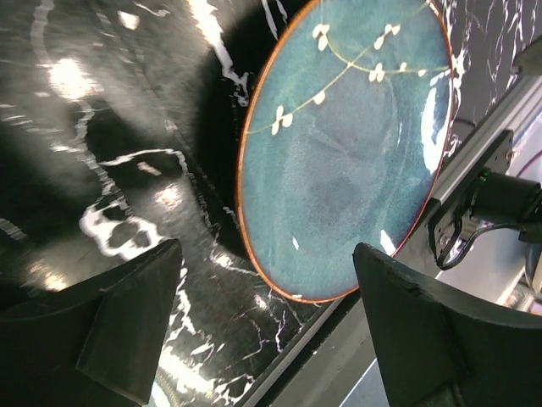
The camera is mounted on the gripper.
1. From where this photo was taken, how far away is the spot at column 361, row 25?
It's about 19.5 centimetres away.
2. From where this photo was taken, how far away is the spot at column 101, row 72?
It's about 13.8 centimetres away.
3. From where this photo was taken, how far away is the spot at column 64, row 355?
It's about 6.5 centimetres away.
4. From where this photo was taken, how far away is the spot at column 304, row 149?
It's about 21.1 centimetres away.
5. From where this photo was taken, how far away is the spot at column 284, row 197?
It's about 20.9 centimetres away.
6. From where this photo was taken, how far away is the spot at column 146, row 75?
It's about 14.9 centimetres away.
